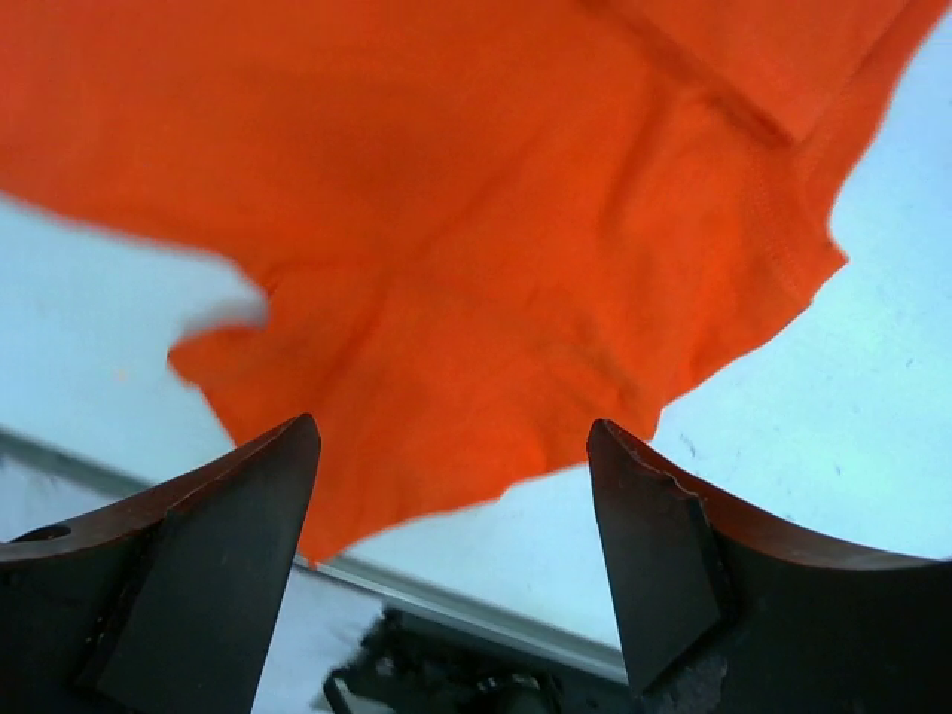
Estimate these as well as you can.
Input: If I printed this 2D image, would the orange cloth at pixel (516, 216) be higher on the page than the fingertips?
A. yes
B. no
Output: A. yes
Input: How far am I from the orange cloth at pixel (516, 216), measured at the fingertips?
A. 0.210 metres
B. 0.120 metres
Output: B. 0.120 metres
